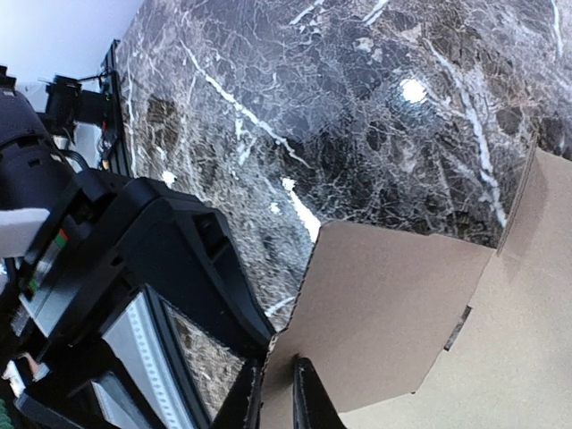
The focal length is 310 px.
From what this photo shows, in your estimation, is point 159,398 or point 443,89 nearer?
point 443,89

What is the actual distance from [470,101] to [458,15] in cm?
6.2

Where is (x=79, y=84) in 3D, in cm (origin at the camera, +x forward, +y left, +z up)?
(42.3, 34.5, 22.8)

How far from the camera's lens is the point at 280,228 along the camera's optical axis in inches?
9.17

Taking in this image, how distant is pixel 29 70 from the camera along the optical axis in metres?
0.503

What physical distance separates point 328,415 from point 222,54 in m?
0.319

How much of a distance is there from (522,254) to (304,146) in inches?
6.38

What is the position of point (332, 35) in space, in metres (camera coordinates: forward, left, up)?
(0.204, -0.042, 0.137)

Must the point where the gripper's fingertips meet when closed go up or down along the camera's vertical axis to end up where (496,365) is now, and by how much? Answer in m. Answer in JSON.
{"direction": "down", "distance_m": 0.034}

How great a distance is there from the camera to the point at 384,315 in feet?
0.354

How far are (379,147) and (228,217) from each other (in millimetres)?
146

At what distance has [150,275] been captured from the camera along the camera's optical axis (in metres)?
0.081

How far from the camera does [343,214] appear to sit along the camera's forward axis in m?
0.199

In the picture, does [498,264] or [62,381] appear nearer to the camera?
[62,381]

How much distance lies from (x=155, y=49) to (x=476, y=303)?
1.625 ft

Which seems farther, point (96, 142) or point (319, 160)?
point (96, 142)

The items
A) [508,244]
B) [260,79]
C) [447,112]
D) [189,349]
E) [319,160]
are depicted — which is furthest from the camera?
[189,349]

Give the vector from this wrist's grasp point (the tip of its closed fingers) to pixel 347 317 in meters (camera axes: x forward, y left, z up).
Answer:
(0.004, -0.023, 0.018)

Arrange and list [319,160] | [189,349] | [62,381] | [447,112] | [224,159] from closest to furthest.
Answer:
[62,381]
[447,112]
[319,160]
[224,159]
[189,349]

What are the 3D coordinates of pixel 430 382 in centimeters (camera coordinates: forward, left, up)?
(15.4, -9.5, -10.4)

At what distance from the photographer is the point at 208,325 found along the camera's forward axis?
88 mm

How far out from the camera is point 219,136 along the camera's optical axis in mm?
284

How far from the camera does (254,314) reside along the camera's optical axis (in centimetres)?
11.6

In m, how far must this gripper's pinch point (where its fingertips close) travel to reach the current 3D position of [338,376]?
0.030

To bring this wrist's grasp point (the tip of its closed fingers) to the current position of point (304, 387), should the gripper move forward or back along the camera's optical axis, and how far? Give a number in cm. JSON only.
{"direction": "back", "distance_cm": 2.0}

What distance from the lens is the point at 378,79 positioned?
0.182m

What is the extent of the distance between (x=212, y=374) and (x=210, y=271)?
25.2 cm
